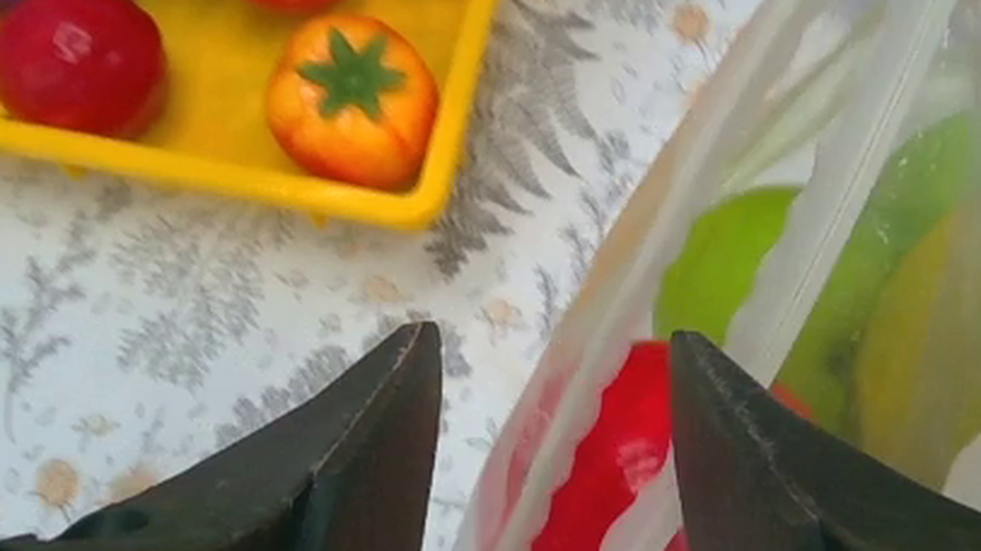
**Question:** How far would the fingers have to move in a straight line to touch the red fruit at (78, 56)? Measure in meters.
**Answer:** 0.352 m

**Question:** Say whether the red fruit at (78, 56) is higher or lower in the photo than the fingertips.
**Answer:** higher

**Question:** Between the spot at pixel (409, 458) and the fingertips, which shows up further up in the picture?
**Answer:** the fingertips

